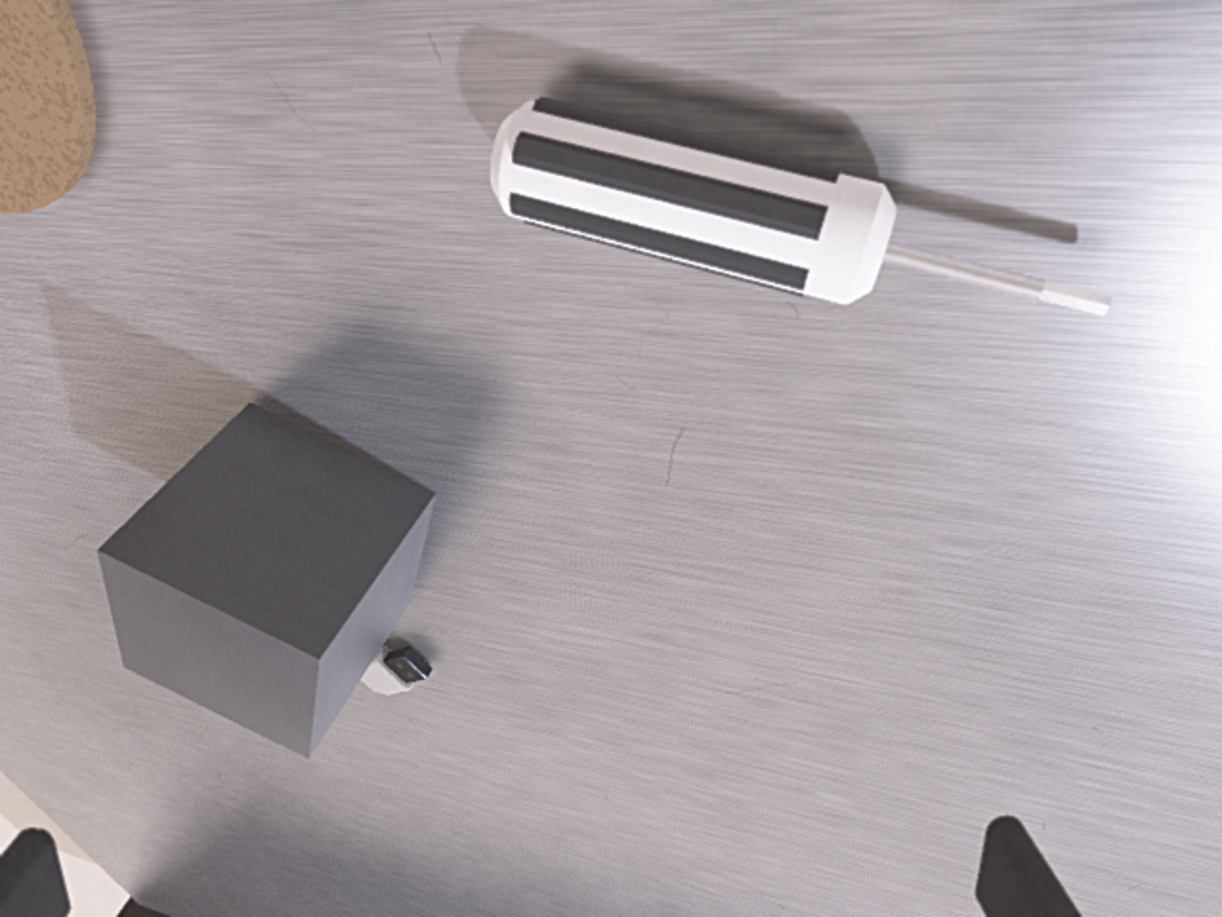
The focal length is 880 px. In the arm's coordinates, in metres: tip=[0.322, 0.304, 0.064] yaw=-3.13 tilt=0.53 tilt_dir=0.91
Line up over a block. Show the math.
Block: at (266, 575)
Where the gripper would land: (757, 302)
Gap right in the picture: about -0.100 m
Gap up in the picture: about -0.071 m
Picture right, in the arm's axes = (cos(yaw), sin(yaw)) = (cos(-3.13), sin(-3.13)) = (-1.000, -0.012)
Picture up, in the arm's axes = (-sin(yaw), cos(yaw)) = (0.012, -1.000)
Move = gap right * picture right + gap up * picture up = -0.100 * (-1.000, -0.012) + (-0.071) * (0.012, -1.000) = (0.099, 0.072) m
Goal = tip + move = (0.322, 0.304) + (0.099, 0.072) = (0.421, 0.376) m
Distance to move = sqrt(0.099^2 + 0.072^2) = 0.122 m
Already lined up (within 0.02 m)? 0.122 >= 0.02, so no
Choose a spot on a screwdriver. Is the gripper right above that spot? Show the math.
Screwdriver: at (720, 207)
Where the gripper would land: (757, 302)
Gap right in the picture: about -0.006 m
Gap up in the picture: about 0.028 m
Picture right, in the arm's axes = (cos(yaw), sin(yaw)) = (cos(-3.13), sin(-3.13)) = (-1.000, -0.012)
Picture up, in the arm's axes = (-sin(yaw), cos(yaw)) = (0.012, -1.000)
Move = gap right * picture right + gap up * picture up = -0.006 * (-1.000, -0.012) + 0.028 * (0.012, -1.000) = (0.006, -0.028) m
Goal = tip + move = (0.322, 0.304) + (0.006, -0.028) = (0.328, 0.276) m
Distance to move = sqrt(0.006^2 + (-0.028)^2) = 0.029 m
Lined up (within 0.02 m)? 0.029 >= 0.02, so no
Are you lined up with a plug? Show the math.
Plug: at (396, 671)
Where the gripper would land: (757, 302)
Gap right in the picture: about -0.102 m
Gap up in the picture: about -0.164 m
Picture right, in the arm's axes = (cos(yaw), sin(yaw)) = (cos(-3.13), sin(-3.13)) = (-1.000, -0.012)
Picture up, in the arm's axes = (-sin(yaw), cos(yaw)) = (0.012, -1.000)
Move = gap right * picture right + gap up * picture up = -0.102 * (-1.000, -0.012) + (-0.164) * (0.012, -1.000) = (0.100, 0.165) m
Goal = tip + move = (0.322, 0.304) + (0.100, 0.165) = (0.422, 0.469) m
Distance to move = sqrt(0.100^2 + 0.165^2) = 0.193 m
Lined up (within 0.02 m)? 0.193 >= 0.02, so no
